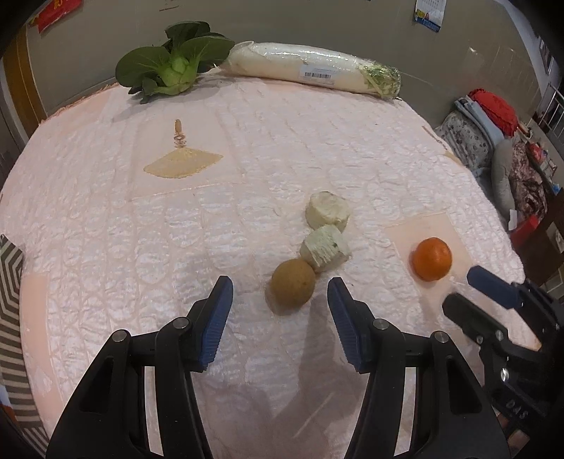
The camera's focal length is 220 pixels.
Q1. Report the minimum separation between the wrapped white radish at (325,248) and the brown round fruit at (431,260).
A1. ~6 cm

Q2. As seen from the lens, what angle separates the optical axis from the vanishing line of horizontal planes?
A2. ~59 deg

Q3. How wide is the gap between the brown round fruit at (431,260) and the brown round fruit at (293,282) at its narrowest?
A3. ~9 cm

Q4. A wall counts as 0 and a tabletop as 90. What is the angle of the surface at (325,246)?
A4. ~67 deg

